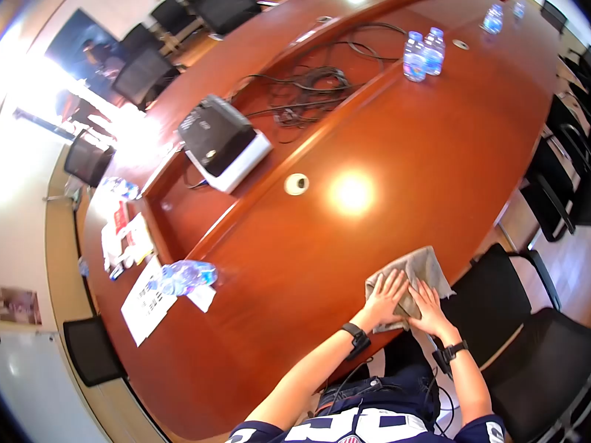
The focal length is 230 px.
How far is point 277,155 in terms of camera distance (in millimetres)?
753

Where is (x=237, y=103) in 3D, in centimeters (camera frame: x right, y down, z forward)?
(-24.0, -48.1, 81.9)

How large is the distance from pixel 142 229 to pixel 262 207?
1.781ft

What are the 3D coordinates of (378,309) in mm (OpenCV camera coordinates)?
(182, 194, 450)

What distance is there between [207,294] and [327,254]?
39.2 centimetres

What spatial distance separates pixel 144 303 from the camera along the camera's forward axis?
72.4 cm

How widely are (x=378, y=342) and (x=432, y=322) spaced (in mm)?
144

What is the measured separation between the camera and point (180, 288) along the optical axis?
585 millimetres

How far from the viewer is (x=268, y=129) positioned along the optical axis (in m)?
0.76

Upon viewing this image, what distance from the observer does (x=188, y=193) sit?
0.83 meters

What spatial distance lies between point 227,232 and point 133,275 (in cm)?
51.7

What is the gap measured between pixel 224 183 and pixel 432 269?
656 millimetres

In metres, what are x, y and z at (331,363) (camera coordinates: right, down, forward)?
(0.063, 0.258, 0.351)

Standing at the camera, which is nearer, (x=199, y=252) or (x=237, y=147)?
(x=237, y=147)

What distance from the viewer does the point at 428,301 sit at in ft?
1.51

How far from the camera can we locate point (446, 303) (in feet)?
2.43

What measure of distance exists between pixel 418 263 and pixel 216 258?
22.55 inches

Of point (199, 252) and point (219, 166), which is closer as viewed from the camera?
point (219, 166)

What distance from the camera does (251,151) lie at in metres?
0.67

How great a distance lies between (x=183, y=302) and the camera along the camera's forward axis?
0.67m
